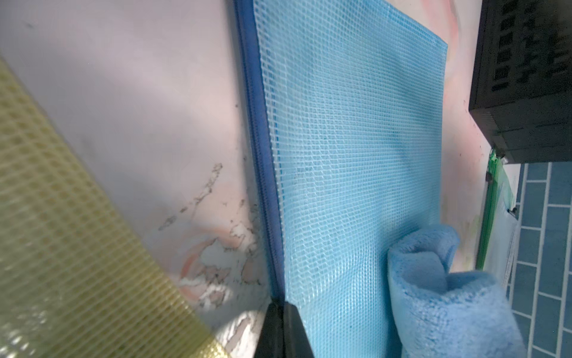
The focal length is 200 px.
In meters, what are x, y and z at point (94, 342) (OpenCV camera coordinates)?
(-0.060, 0.046, 0.065)

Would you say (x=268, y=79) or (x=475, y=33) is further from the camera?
(x=475, y=33)

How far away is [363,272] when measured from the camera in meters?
0.135

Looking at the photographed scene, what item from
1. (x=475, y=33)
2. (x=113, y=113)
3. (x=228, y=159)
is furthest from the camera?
(x=475, y=33)

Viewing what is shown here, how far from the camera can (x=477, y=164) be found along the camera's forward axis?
1.011 ft

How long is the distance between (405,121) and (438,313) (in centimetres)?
12.7

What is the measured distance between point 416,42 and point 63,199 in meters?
0.232

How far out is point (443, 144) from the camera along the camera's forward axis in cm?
22.4

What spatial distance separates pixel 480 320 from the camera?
124 millimetres

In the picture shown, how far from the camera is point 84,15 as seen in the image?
2.40 inches

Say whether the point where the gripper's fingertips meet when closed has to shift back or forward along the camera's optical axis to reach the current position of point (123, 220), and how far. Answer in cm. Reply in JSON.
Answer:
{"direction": "back", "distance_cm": 2.6}

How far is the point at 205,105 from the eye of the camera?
81 mm

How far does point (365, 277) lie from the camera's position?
0.137 meters

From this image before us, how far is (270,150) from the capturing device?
92 millimetres

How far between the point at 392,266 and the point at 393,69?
0.435ft

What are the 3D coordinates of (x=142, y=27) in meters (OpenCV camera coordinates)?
(-0.047, -0.052, 0.069)

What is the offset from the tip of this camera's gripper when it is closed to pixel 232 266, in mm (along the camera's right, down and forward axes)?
(-22, -18, -3)

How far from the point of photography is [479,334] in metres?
0.125

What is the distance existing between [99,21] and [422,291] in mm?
199

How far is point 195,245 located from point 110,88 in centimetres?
5.9

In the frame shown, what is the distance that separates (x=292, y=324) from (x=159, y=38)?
109 millimetres

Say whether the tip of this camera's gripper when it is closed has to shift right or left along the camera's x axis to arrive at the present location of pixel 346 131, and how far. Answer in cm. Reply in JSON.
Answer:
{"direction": "right", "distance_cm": 3.9}

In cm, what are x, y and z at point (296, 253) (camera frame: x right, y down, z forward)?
(0.9, 3.1, 10.4)

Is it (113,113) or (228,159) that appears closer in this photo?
(113,113)

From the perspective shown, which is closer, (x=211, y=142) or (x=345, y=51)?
(x=211, y=142)

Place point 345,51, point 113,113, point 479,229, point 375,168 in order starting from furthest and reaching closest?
1. point 479,229
2. point 375,168
3. point 345,51
4. point 113,113

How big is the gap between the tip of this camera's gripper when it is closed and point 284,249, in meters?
0.023
